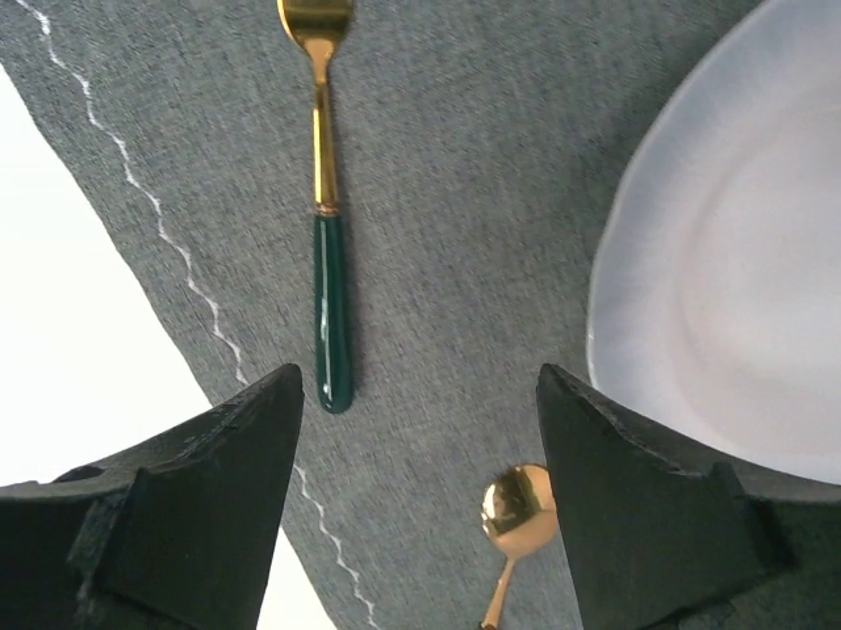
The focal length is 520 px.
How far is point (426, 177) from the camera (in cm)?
19.2
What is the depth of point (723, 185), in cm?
16.9
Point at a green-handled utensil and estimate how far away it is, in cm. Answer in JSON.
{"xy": [317, 25], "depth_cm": 17.2}
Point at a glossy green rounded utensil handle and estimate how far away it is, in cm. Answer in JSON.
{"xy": [334, 370], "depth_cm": 21.2}
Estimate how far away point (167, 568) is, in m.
0.069
